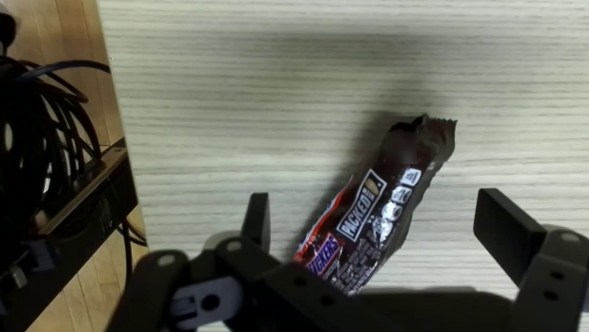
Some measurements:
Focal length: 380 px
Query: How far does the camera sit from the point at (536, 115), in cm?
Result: approx. 17 centimetres
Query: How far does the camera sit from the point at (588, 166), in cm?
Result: approx. 18 centimetres
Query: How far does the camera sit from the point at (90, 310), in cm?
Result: approx. 124 centimetres
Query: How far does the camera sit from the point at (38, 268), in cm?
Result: approx. 23 centimetres
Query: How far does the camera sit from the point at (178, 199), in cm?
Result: approx. 20 centimetres
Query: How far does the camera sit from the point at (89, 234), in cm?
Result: approx. 46 centimetres
